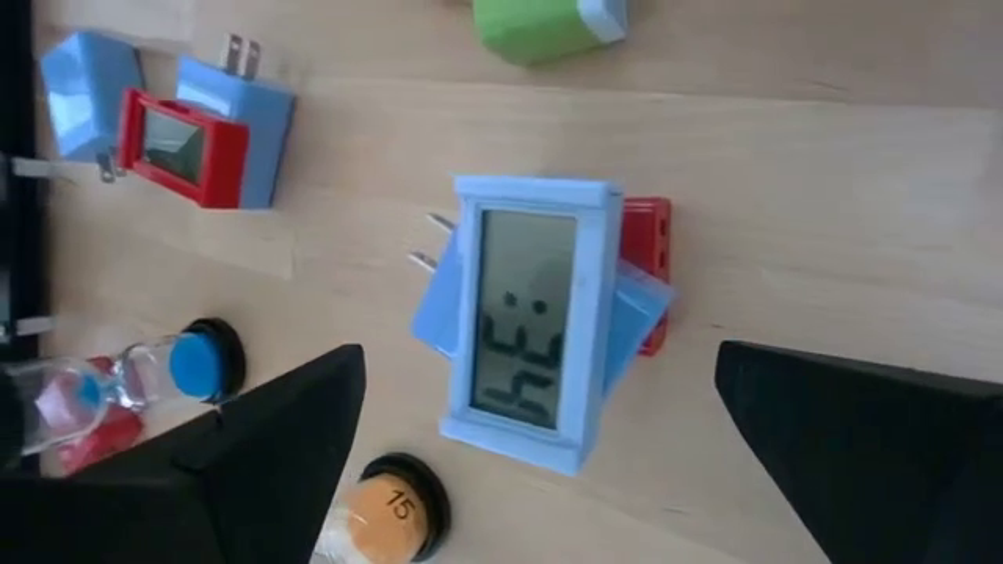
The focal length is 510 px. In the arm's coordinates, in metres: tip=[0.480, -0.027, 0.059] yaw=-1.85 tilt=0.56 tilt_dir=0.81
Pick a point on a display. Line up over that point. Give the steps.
Display: at (525, 320)
Spot straight below the gripper: (552, 365)
Gap right in the image ≈ -0.007 m
Gap up in the image ≈ 0.009 m
Image right, in the arm's axes = (cos(yaw), sin(yaw)) = (cos(-1.85), sin(-1.85)) = (-0.276, -0.961)
Image up, in the arm's axes = (-sin(yaw), cos(yaw)) = (0.961, -0.276)
Move = gap right × image right + gap up × image up = -0.007 × (-0.276, -0.961) + 0.009 × (0.961, -0.276) = (0.011, 0.004) m
Target = tip + move = (0.480, -0.027) + (0.011, 0.004) = (0.491, -0.023) m
Length of the move = √(0.011² + 0.004²) = 0.012 m
Lined up before the move (within 0.02 m)? 0.012 < 0.02, so yes
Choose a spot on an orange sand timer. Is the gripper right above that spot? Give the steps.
Orange sand timer: at (392, 502)
Spot straight below the gripper: (552, 365)
Gap right in the image ≈ -0.085 m
Gap up in the image ≈ -0.078 m
Image right, in the arm's axes = (cos(yaw), sin(yaw)) = (cos(-1.85), sin(-1.85)) = (-0.276, -0.961)
Image up, in the arm's axes = (-sin(yaw), cos(yaw)) = (0.961, -0.276)
Move = gap right × image right + gap up × image up = -0.085 × (-0.276, -0.961) + (-0.078) × (0.961, -0.276) = (-0.051, 0.103) m
Target = tip + move = (0.480, -0.027) + (-0.051, 0.103) = (0.429, 0.076) m
Length of the move = √((-0.051)² + 0.103²) = 0.115 m
Lined up (within 0.02 m)? 0.115 ≥ 0.02, so no
